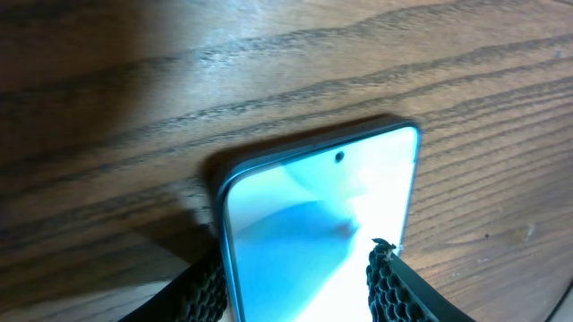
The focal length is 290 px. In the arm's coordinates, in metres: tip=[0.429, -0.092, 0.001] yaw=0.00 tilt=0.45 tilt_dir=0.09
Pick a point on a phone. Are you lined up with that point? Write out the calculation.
Phone: at (313, 195)
Spot straight below the gripper: (281, 259)
Error right in the picture ≈ 0.012 m
Error up in the picture ≈ 0.022 m
Picture right, in the arm's axes = (cos(yaw), sin(yaw)) = (cos(0.00), sin(0.00)) = (1.000, 0.000)
Picture up, in the arm's axes = (-sin(yaw), cos(yaw)) = (0.000, 1.000)
Move = error right × picture right + error up × picture up = 0.012 × (1.000, 0.000) + 0.022 × (0.000, 1.000) = (0.012, 0.022) m
New position = tip + move = (0.429, -0.092) + (0.012, 0.022) = (0.441, -0.070) m
Distance to move = √(0.012² + 0.022²) = 0.025 m
Lined up (within 0.02 m)? 0.025 ≥ 0.02, so no
